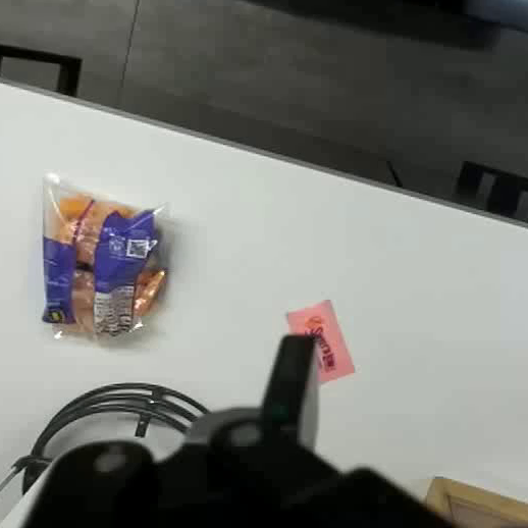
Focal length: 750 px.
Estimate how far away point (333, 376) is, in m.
0.583
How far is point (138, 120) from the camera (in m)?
0.538
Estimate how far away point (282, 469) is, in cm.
10.8
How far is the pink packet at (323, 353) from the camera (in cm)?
58.4
